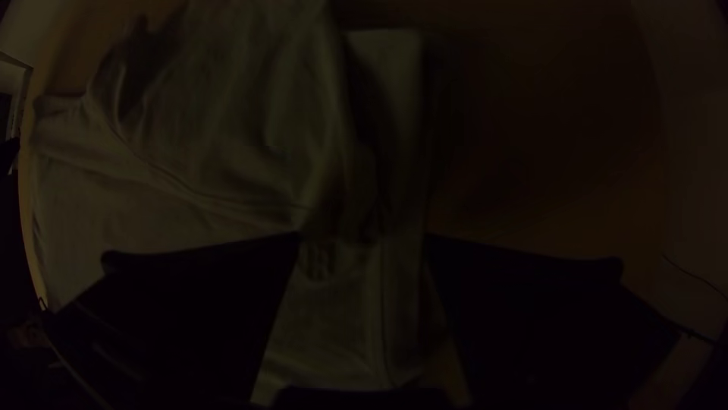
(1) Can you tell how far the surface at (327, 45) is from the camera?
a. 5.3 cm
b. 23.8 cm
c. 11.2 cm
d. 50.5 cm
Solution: c
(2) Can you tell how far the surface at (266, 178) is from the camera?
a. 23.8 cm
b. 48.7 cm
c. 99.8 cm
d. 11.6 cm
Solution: d
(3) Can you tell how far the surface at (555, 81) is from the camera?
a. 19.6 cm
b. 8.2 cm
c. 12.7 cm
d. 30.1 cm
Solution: c
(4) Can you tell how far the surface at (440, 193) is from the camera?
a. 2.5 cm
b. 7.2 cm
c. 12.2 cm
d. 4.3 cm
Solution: c
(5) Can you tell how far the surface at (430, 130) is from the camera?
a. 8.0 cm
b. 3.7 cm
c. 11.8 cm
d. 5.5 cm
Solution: c
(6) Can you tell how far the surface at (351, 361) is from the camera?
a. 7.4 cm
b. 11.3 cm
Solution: b
